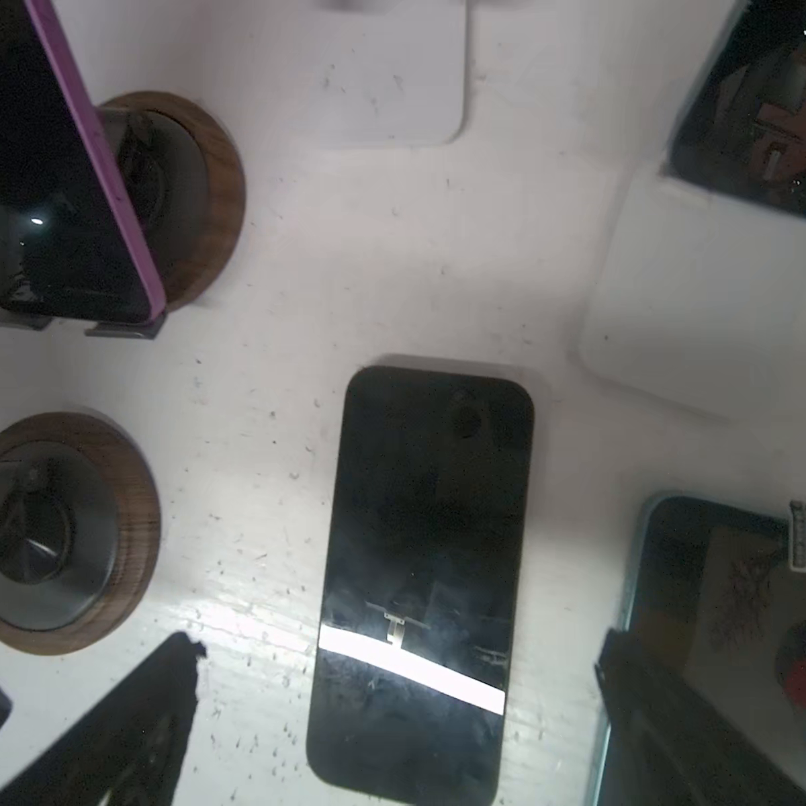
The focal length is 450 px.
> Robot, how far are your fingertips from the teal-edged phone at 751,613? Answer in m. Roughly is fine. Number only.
0.13
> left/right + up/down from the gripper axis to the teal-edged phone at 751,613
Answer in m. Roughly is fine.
0.12 right and 0.04 down
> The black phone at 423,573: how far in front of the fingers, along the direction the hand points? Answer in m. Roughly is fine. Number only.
0.06
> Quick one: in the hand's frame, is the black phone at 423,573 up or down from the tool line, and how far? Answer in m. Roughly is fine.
0.04 down
